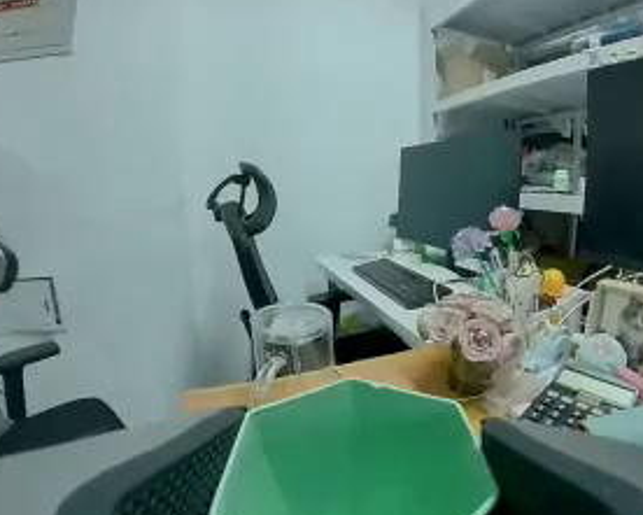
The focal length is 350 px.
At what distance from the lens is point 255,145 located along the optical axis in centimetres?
135.2

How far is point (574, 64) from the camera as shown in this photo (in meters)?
0.758

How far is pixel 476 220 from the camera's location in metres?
0.936

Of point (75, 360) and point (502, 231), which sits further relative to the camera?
point (75, 360)

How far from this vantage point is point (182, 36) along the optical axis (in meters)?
1.145

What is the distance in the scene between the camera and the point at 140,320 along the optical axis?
1293 mm

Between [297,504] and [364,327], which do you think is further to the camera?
[364,327]

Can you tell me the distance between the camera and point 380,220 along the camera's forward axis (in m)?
1.592

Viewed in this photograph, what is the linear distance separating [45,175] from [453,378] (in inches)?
54.28

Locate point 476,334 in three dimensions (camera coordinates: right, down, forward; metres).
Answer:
(0.200, 0.103, 0.425)

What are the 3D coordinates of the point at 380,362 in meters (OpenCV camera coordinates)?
(0.103, 0.188, 0.607)

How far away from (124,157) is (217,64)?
1.620ft

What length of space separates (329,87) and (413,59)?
18.73 inches

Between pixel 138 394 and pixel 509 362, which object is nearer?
pixel 509 362

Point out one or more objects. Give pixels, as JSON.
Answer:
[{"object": "cup", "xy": [343, 504]}]

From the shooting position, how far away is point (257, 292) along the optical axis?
2.497ft

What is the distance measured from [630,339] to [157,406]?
1.587 metres

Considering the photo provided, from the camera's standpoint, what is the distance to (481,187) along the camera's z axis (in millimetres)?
910
